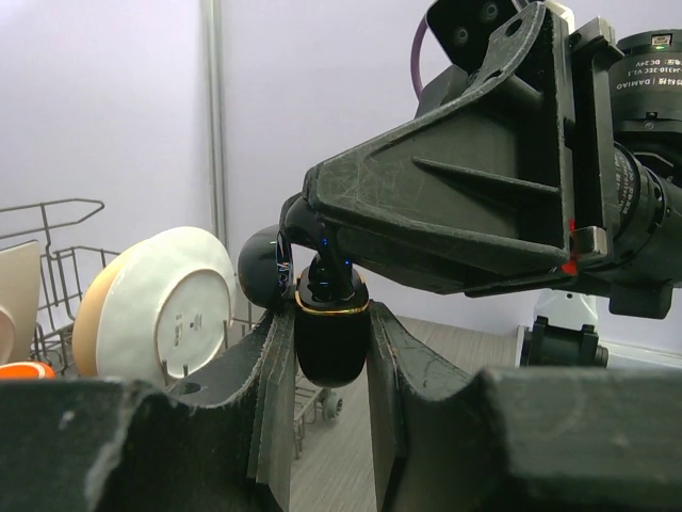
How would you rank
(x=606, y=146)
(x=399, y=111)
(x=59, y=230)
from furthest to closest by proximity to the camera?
1. (x=399, y=111)
2. (x=59, y=230)
3. (x=606, y=146)

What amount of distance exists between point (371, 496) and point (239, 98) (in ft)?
2.786

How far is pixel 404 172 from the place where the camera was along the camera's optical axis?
121mm

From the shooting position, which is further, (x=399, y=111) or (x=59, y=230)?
(x=399, y=111)

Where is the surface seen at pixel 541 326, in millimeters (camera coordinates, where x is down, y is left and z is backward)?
(78, -227, -473)

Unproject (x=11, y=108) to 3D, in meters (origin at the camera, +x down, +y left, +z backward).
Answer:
(-0.223, 0.492, -0.616)

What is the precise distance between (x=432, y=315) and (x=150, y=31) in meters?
0.794

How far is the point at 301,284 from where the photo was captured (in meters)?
0.137

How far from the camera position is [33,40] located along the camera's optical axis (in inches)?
24.79

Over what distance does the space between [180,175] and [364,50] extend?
47.6 centimetres

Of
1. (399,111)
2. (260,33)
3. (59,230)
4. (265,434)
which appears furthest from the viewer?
(260,33)

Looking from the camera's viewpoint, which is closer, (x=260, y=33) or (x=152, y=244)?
(x=152, y=244)

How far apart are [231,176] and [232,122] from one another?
127mm

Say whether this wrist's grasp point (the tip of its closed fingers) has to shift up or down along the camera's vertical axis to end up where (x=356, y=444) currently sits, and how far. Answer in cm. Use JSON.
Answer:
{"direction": "down", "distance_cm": 20.1}

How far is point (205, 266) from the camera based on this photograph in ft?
1.558

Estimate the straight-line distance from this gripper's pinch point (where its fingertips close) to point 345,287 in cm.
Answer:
1.9

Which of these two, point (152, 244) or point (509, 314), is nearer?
point (152, 244)

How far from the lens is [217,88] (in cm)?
95.5

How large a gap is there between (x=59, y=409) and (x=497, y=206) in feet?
0.423

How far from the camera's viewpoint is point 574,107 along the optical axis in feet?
0.498

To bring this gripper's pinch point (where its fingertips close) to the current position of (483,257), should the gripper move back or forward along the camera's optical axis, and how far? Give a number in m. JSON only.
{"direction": "back", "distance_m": 0.024}

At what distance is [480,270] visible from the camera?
14.6cm

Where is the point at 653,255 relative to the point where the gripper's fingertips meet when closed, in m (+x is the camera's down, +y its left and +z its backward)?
(-0.019, -0.144, -0.038)

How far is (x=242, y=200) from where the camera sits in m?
1.018

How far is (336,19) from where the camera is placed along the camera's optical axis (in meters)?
0.817

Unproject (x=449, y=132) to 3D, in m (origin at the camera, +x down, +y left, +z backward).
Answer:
(-0.040, -0.034, -0.132)

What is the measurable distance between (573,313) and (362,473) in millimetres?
292
